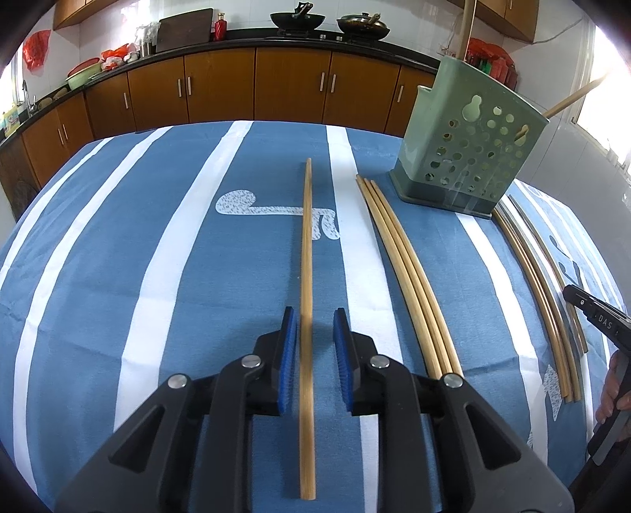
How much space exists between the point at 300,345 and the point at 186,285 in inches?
3.11

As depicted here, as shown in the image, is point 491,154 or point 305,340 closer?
point 305,340

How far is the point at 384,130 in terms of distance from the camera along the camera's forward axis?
4.131 feet

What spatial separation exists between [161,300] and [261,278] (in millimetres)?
66

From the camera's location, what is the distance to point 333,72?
3.186 ft

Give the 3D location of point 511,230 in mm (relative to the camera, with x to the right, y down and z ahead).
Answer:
(231, -32, 214)

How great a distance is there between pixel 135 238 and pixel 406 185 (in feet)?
0.79

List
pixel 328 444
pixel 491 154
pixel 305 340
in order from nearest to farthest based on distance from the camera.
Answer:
pixel 328 444 → pixel 305 340 → pixel 491 154

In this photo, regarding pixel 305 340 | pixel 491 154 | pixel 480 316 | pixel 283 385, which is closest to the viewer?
pixel 283 385

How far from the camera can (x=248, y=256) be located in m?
0.15

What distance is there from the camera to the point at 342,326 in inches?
4.04

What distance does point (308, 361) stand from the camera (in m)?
0.12

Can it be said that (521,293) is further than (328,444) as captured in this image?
Yes

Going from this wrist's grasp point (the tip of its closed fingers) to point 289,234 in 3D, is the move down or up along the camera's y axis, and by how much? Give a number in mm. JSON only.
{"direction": "up", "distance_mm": 51}

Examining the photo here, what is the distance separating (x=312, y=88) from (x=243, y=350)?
1.31 metres

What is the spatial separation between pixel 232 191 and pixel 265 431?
180mm

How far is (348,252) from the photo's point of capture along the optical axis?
0.17 metres

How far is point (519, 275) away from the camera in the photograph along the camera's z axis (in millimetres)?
178

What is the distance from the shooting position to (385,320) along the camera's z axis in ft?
0.45

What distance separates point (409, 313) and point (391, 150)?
238 mm

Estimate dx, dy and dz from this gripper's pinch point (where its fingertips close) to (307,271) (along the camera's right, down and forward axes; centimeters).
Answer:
(-0.4, -2.6, 2.2)

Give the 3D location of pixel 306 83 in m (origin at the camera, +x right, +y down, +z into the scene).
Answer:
(-0.041, -0.899, 1.013)

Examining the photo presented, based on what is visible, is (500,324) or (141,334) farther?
(500,324)

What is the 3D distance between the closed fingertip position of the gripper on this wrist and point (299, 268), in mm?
37

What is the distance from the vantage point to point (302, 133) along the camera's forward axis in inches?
11.19

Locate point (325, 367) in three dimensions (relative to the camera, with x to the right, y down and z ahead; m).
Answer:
(0.006, 0.056, 0.116)

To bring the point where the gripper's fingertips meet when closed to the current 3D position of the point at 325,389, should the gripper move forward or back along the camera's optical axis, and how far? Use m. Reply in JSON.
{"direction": "back", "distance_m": 0.022}
